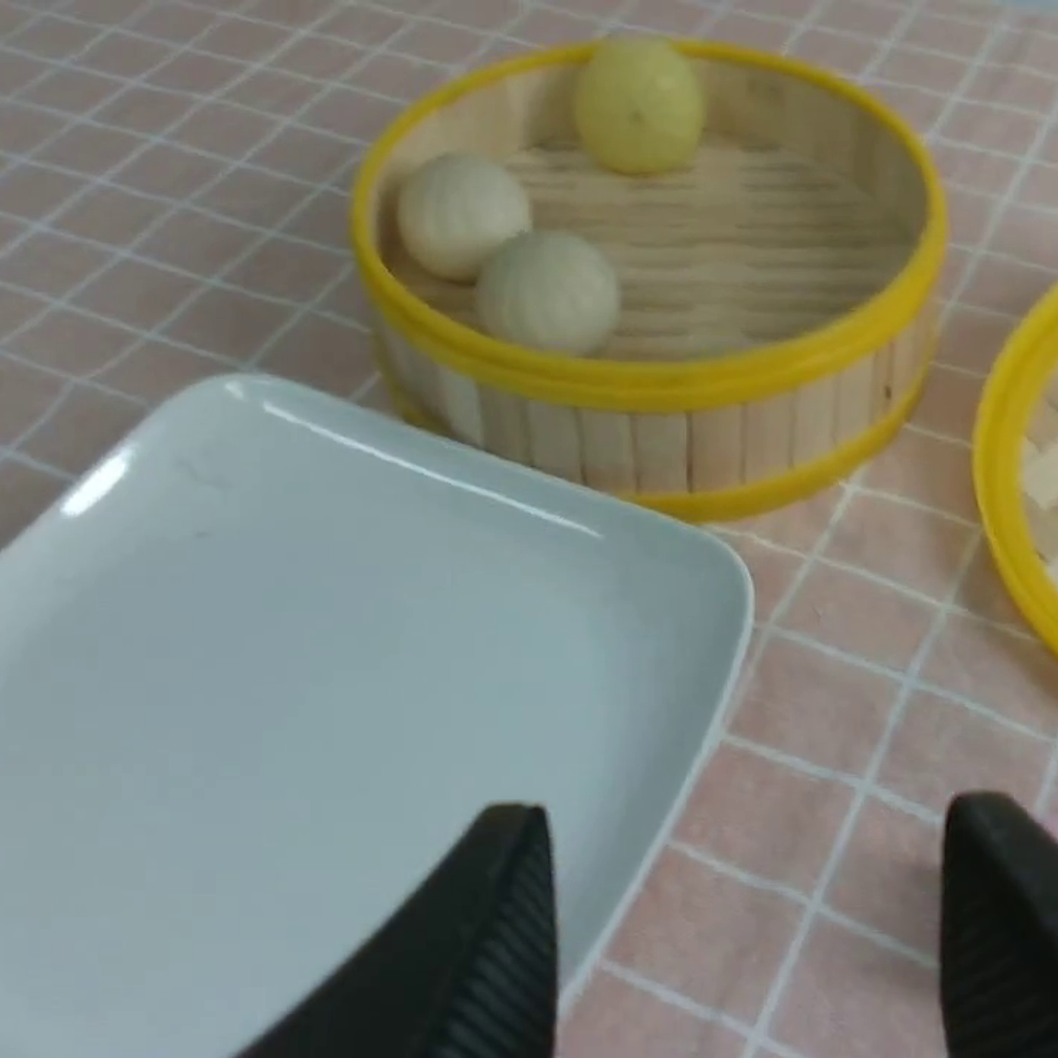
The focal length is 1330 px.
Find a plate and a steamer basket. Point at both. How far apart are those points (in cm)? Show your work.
Plate: pixel (326, 634), depth ≈ 43.6 cm
Steamer basket: pixel (744, 394), depth ≈ 43.6 cm
Offset across the image ≈ 15.7 cm
Depth offset = 43.6 - 43.6 = 0.0 cm
Distance = sqrt(offset across the image^2 + depth offset^2) = sqrt(15.7^2 + 0.0^2) = 15.7 cm
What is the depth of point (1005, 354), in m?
0.488
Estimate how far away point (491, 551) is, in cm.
45.7
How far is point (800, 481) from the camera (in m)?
0.476
